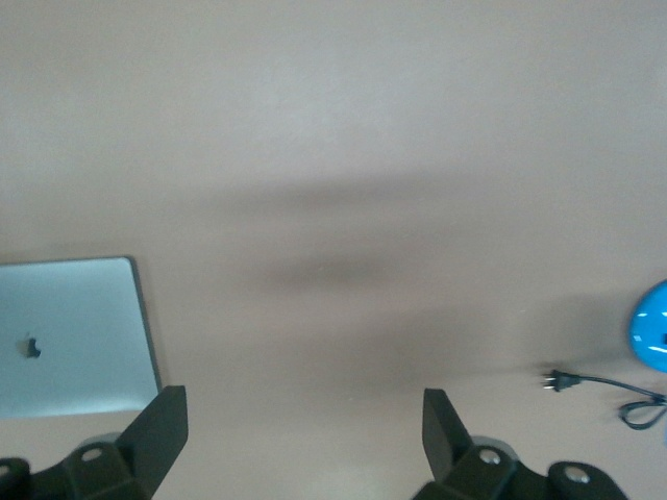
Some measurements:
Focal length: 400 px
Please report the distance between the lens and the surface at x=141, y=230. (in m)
About 0.487 m.
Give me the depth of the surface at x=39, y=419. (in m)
About 0.549 m.
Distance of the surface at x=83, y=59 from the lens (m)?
About 0.438 m.
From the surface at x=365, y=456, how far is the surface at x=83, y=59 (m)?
About 0.614 m.
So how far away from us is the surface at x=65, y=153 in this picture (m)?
About 0.463 m.
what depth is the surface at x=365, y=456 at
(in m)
About 0.577 m.
